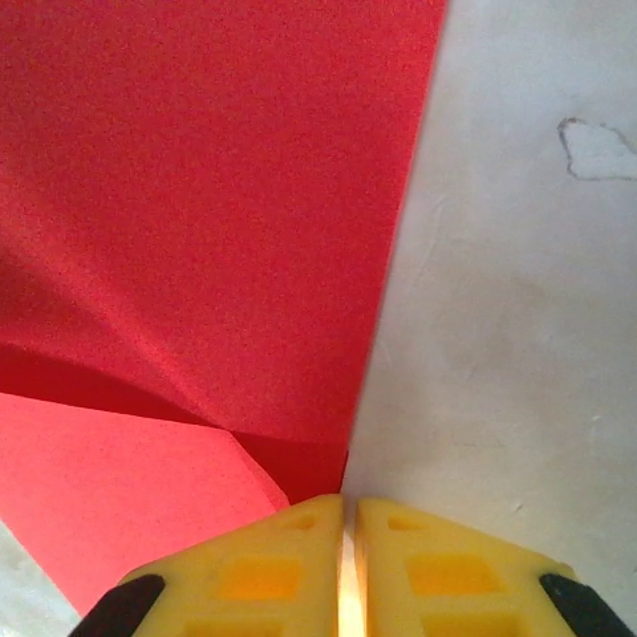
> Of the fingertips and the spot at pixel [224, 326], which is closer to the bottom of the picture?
The fingertips are closer to the bottom edge than the spot at pixel [224, 326].
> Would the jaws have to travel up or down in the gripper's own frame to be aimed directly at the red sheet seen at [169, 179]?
Move up.
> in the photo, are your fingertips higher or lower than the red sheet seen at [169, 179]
The fingertips are lower in the photo.
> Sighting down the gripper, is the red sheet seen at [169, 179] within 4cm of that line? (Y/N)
N
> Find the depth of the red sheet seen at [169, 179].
I'd say 8.6cm.
